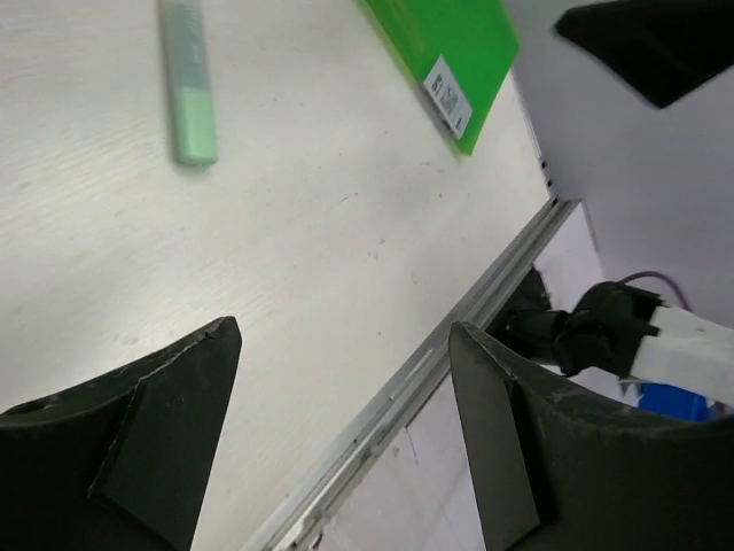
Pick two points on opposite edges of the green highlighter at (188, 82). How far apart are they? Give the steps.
Actual span ≈ 2.2 cm
Opposite edges: (169, 84), (207, 81)
Span in the image = √((207 − 169)² + (84 − 81)²) = 38 px
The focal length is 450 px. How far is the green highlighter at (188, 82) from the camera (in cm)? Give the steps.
Distance = focal length × actual span / span in the image = 450 × 2.2 / 38 = 26.1 cm
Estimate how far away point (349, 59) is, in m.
0.386
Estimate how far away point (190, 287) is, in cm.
28.4
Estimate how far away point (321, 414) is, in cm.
34.7
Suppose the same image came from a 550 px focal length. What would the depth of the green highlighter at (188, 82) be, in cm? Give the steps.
Distance = focal length × actual span / span in the image = 550 × 2.2 / 38 = 31.8 cm
